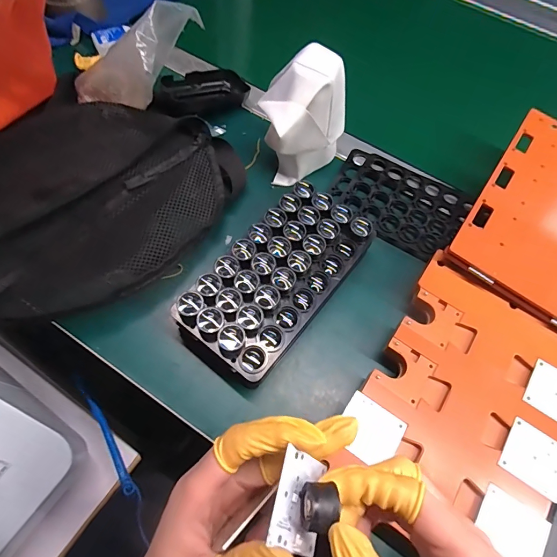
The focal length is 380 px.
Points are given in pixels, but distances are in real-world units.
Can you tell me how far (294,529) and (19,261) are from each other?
0.342 metres

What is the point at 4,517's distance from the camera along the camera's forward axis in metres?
0.387

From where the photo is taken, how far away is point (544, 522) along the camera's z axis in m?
0.282

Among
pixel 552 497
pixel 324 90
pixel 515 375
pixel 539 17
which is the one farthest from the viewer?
pixel 539 17

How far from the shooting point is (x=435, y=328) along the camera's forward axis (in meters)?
0.346

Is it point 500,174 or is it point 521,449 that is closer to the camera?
point 521,449

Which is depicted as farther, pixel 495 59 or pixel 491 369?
pixel 495 59

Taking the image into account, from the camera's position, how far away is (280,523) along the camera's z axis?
0.177 m

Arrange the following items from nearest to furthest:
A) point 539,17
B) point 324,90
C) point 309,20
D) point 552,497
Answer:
point 552,497
point 324,90
point 539,17
point 309,20

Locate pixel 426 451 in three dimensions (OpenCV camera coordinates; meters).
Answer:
(0.117, 0.136, 0.299)

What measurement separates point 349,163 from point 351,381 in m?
0.263

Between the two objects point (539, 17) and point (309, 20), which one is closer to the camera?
point (539, 17)

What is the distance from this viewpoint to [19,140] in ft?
1.273

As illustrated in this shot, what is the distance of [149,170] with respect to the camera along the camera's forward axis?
39.6cm

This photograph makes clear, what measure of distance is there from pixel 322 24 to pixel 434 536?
36.23 inches

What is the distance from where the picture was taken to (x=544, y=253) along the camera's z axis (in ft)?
1.192

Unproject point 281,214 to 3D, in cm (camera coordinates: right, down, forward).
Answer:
(0.3, -6.3, 37.2)

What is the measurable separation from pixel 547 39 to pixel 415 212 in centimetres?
49.1

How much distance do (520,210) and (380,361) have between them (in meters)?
0.209

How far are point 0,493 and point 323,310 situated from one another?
1.231ft

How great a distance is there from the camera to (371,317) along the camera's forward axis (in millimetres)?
382

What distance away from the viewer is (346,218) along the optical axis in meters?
0.376

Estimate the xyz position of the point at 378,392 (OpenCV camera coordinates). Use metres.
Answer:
(0.083, 0.096, 0.318)
